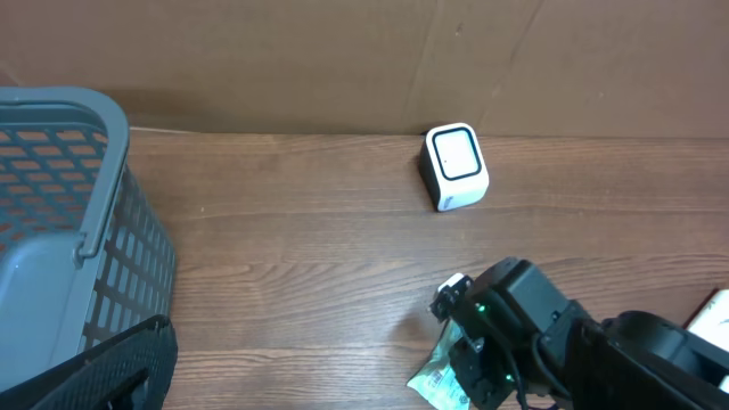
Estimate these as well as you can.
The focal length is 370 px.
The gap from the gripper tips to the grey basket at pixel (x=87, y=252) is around 0.295 m.
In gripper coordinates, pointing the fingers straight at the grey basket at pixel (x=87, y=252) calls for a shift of 0.222 m to the left and 0.088 m down.
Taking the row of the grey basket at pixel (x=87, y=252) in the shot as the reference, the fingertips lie below it.
